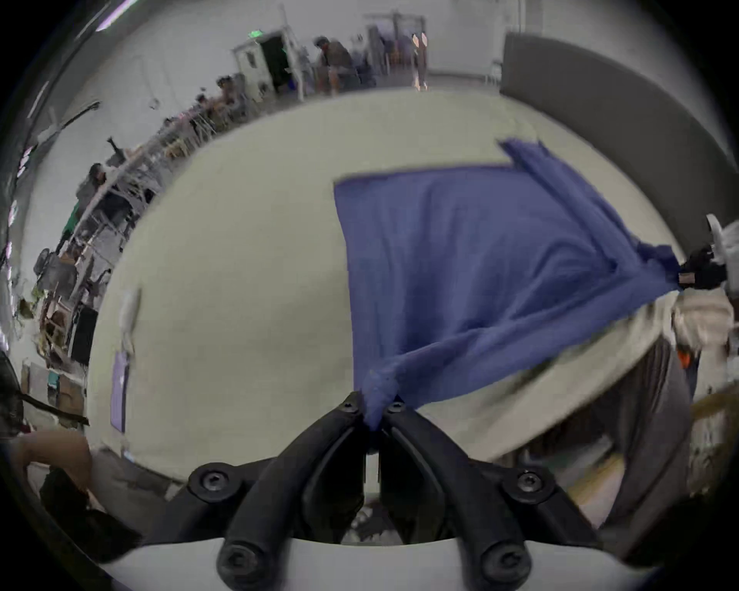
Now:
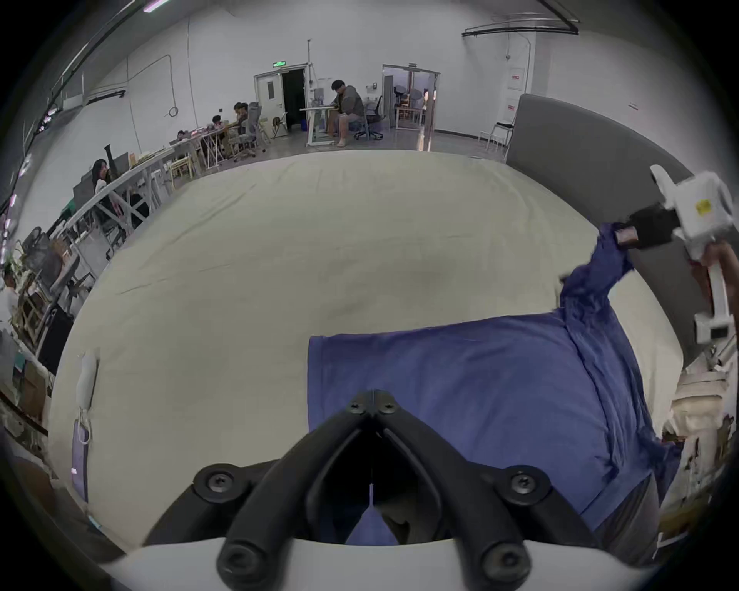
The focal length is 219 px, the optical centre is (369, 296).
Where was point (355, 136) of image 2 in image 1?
[347, 85]
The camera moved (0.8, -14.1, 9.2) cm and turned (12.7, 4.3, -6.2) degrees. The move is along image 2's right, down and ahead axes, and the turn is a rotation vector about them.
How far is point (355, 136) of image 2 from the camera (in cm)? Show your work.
Match in image 1: (347, 85)
Lens distortion: too large to triangulate
Depth ≈ 370.5 cm
